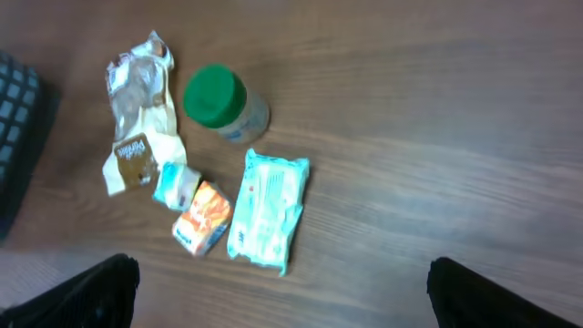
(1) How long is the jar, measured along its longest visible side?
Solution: I make the jar about 97 mm.
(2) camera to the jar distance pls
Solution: About 295 mm from the camera.
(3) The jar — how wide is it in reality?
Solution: 58 mm
